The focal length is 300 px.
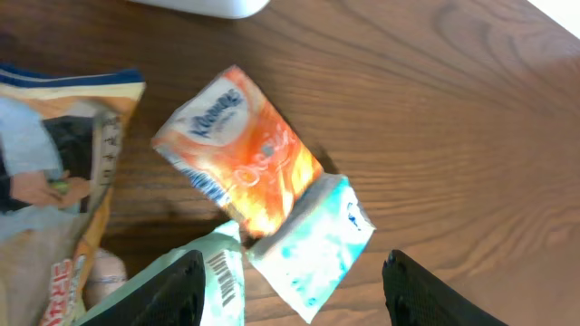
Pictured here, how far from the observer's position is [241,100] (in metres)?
0.136

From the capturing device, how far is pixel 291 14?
192 mm

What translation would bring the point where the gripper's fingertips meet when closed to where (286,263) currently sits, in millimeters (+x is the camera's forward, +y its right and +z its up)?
(56, -2, -18)

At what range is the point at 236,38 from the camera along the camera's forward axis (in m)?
0.171

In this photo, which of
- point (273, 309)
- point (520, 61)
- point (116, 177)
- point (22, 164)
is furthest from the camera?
point (520, 61)

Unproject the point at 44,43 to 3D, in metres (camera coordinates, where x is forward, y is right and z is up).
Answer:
(0.123, -0.105, 0.051)

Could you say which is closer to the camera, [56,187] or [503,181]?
[56,187]

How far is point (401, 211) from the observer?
0.252 m

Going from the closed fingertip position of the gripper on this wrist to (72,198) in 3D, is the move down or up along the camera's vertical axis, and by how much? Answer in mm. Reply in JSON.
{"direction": "up", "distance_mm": 23}

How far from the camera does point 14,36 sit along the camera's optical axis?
0.389ft

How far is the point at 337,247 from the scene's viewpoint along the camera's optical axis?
0.168 metres

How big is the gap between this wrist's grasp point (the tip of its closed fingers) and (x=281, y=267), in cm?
5.9

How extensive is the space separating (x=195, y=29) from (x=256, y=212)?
4.08 inches

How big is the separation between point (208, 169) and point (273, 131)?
0.116 feet

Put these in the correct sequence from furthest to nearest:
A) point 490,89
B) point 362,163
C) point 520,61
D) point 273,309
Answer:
point 520,61
point 490,89
point 362,163
point 273,309

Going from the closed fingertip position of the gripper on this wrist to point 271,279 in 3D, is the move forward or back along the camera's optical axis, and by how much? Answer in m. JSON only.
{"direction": "forward", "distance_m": 0.057}

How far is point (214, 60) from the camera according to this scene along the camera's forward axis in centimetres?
16.4

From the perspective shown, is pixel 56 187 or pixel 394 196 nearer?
pixel 56 187

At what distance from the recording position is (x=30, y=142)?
8.1cm

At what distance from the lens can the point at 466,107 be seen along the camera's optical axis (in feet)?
1.028

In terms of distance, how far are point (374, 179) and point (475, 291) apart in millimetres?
207

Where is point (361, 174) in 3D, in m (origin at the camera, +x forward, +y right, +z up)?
(0.226, 0.053, -0.008)

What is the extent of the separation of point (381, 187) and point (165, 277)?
0.196 metres

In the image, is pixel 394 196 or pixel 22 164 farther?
pixel 394 196

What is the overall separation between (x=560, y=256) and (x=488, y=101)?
1.081ft

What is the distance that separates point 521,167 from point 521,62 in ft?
0.471

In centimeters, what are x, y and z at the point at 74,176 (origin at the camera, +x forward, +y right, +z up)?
(8.8, -6.6, -0.4)
